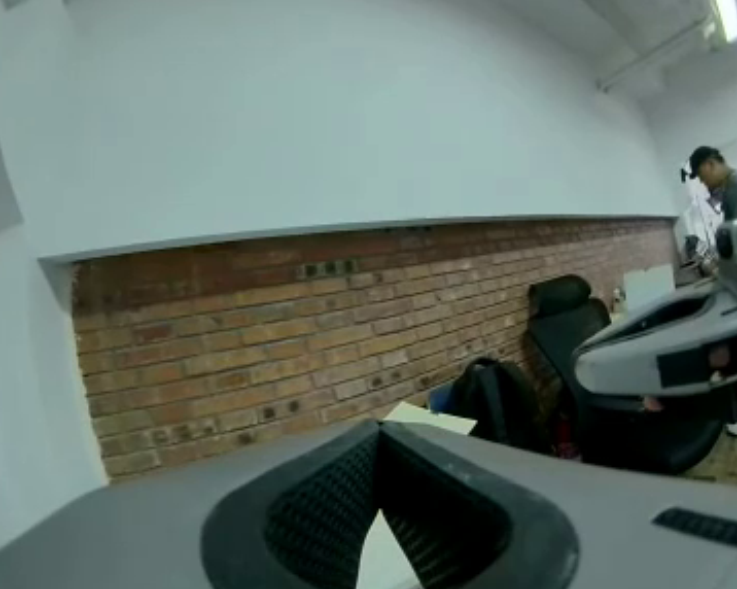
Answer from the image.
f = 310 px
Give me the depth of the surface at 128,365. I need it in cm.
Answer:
~73.8 centimeters
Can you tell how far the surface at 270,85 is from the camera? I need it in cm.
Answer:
~84.2 centimeters
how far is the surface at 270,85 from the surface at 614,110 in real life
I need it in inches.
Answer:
~129.2 inches
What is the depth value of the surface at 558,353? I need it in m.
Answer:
~1.232 meters
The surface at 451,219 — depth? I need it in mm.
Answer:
~1127 millimeters
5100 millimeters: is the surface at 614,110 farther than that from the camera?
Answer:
no
